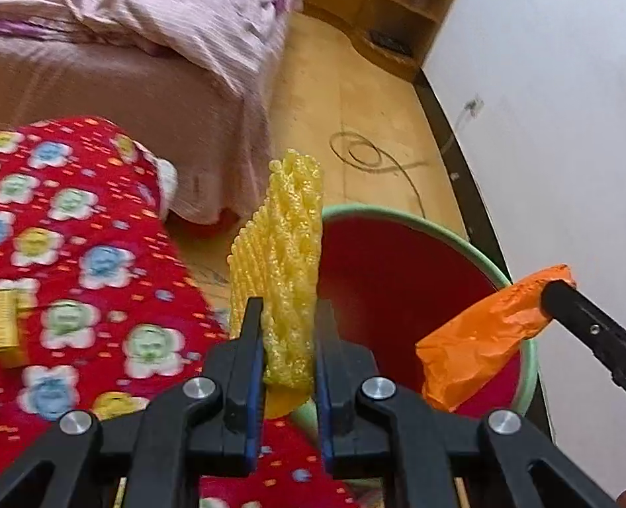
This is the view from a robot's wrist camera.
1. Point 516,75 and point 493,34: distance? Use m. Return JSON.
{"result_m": 0.344}
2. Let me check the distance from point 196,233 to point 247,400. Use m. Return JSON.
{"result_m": 0.970}
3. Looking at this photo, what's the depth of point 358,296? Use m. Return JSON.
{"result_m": 0.445}
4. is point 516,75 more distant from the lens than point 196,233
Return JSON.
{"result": true}
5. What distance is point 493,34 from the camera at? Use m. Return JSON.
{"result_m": 1.465}
